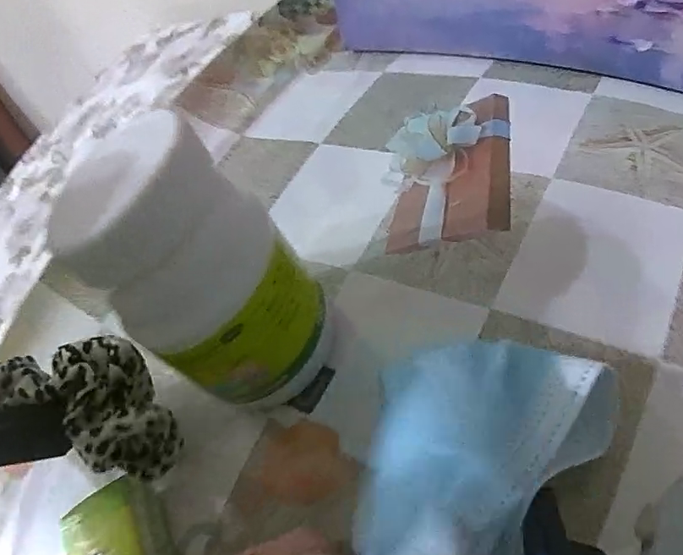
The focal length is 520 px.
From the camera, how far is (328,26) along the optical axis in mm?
359

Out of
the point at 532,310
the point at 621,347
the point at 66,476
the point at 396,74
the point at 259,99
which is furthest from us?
the point at 259,99

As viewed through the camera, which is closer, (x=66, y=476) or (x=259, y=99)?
(x=66, y=476)

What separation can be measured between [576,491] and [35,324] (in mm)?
286

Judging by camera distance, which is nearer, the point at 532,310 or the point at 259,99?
the point at 532,310

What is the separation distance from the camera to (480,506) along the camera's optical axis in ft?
0.32

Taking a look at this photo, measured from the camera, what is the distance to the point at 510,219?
20.2 cm

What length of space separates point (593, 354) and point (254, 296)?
0.11 metres

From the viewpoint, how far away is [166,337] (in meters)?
0.15

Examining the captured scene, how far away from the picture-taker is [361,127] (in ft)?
0.90

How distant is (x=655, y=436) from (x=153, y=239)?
0.509 ft

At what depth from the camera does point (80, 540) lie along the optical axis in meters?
0.17

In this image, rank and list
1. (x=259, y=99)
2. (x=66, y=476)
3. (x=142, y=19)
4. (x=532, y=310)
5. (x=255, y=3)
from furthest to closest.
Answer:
(x=142, y=19), (x=255, y=3), (x=259, y=99), (x=66, y=476), (x=532, y=310)

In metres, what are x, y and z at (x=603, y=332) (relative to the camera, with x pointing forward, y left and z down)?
(0.159, -0.088, 0.017)

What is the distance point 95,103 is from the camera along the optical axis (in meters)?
0.49

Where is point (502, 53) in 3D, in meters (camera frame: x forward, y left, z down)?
(0.264, -0.082, -0.129)

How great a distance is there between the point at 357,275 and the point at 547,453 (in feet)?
0.40

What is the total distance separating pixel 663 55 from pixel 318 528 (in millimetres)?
259

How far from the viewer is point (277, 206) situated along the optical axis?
0.26 metres

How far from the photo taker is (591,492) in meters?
0.13

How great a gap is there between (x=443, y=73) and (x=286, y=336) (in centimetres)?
19.0

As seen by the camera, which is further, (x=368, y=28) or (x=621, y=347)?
(x=368, y=28)

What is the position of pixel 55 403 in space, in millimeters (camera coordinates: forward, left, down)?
(165, 107, 39)
